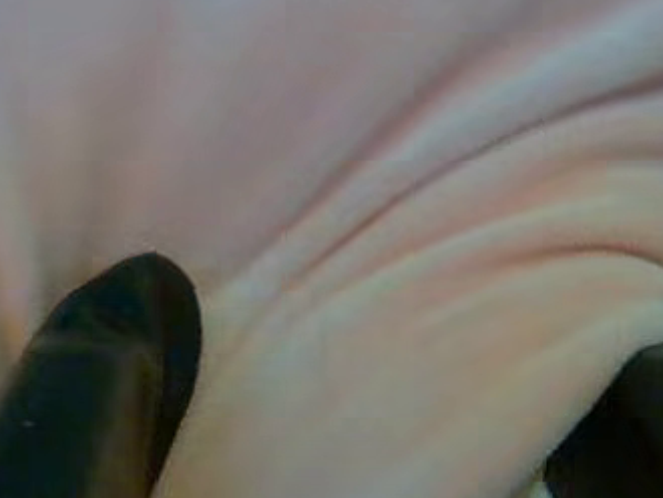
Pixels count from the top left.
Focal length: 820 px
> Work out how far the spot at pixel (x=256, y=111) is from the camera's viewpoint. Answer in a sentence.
Seen from the camera, the spot at pixel (x=256, y=111) lies at a depth of 4.1 inches.
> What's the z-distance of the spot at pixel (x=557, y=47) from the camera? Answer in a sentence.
Seen from the camera, the spot at pixel (x=557, y=47) lies at a depth of 4.3 inches.
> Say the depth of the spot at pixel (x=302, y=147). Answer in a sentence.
Relative to the camera, the spot at pixel (x=302, y=147) sits at a depth of 4.2 inches.
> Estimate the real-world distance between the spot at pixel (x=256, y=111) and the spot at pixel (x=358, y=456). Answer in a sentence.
The spot at pixel (x=256, y=111) and the spot at pixel (x=358, y=456) are 1.8 inches apart.
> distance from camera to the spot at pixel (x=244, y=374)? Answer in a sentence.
The z-distance from the camera to the spot at pixel (x=244, y=374) is 3.9 inches.
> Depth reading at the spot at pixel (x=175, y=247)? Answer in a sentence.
The range from the camera to the spot at pixel (x=175, y=247) is 4.1 inches.
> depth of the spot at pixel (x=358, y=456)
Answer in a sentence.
From the viewpoint of this photo, the spot at pixel (x=358, y=456) is 3.3 inches away.
